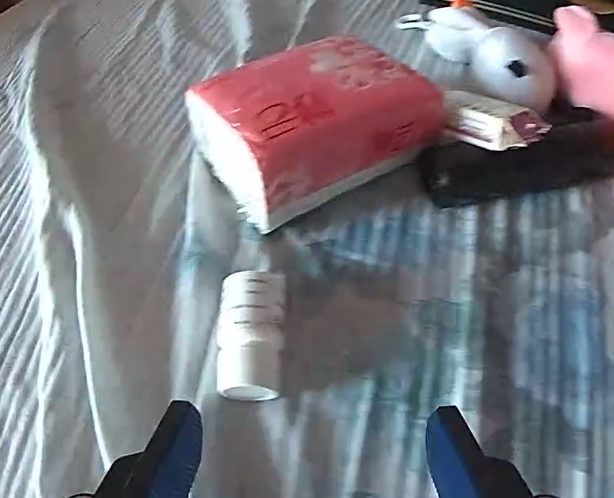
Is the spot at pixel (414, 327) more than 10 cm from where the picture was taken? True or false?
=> True
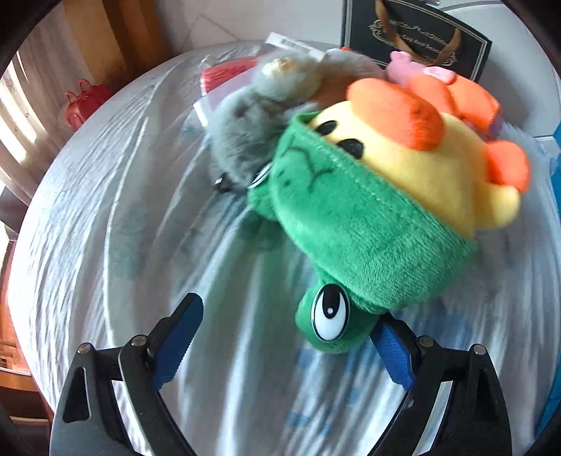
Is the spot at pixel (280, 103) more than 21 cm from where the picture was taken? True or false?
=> False
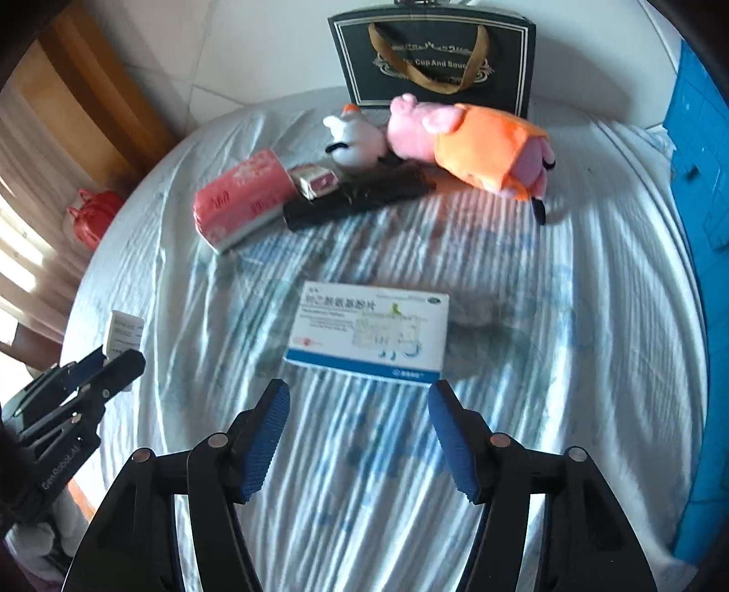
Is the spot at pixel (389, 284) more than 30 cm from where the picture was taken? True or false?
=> False
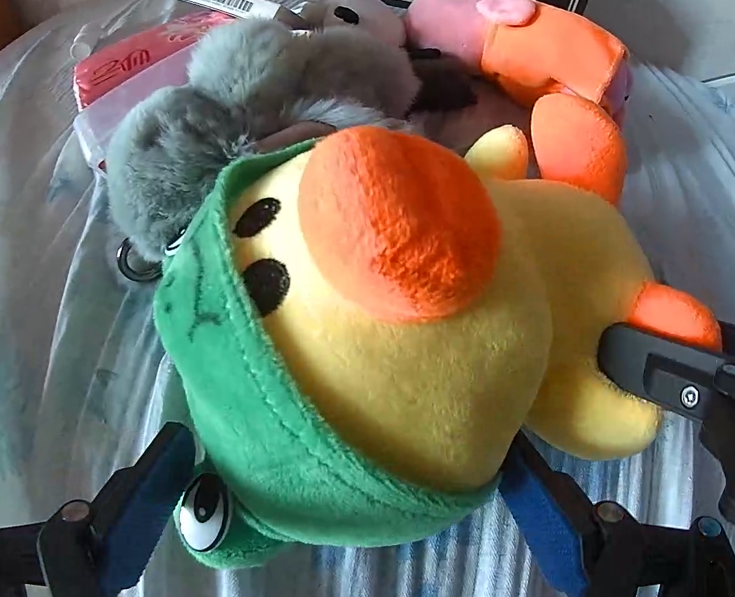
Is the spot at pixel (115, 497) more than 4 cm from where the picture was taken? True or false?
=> True
